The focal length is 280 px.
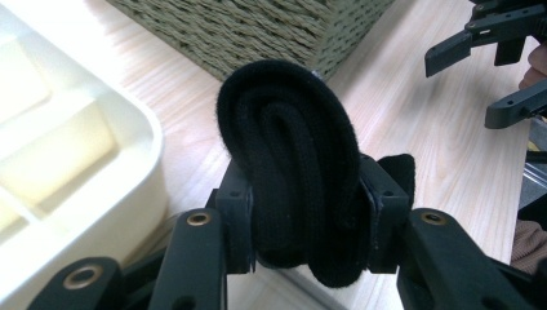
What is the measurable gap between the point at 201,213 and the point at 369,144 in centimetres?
19.6

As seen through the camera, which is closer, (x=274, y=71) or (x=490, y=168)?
(x=274, y=71)

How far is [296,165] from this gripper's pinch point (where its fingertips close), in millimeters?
43

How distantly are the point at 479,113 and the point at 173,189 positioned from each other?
1.007 ft

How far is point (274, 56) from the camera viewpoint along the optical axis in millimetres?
184

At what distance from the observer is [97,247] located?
0.114 meters

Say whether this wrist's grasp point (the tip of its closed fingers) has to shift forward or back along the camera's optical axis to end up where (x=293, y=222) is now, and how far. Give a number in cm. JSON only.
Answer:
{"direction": "back", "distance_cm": 4.1}

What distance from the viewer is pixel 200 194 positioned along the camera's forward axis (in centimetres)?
18.7

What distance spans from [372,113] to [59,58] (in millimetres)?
230

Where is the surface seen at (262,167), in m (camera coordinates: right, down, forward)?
(-0.003, 0.003, 0.071)

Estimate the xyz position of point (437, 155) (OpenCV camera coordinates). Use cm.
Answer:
(14.8, 0.1, 24.8)

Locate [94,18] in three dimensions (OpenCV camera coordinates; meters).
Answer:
(-0.154, -0.117, 0.239)

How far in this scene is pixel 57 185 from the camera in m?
0.166

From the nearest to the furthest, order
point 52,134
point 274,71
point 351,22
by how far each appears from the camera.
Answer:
1. point 274,71
2. point 52,134
3. point 351,22

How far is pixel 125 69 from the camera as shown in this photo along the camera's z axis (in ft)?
0.730

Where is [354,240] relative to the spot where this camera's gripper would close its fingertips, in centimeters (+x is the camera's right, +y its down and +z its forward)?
(1.1, 1.7, -3.8)

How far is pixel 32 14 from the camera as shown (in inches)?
9.01

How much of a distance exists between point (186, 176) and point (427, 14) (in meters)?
0.370

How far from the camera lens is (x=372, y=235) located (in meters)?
0.071

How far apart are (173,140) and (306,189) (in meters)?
0.158

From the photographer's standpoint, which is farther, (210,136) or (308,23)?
(210,136)

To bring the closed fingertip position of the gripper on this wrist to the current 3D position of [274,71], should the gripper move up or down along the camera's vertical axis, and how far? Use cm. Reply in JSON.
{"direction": "up", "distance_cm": 2.7}

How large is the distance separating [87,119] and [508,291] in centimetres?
18.4

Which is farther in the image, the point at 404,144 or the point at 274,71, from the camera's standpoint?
the point at 404,144

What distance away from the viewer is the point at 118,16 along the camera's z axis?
0.808 ft

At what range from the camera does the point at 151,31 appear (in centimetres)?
24.3

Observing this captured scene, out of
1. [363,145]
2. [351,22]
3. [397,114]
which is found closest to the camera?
[351,22]
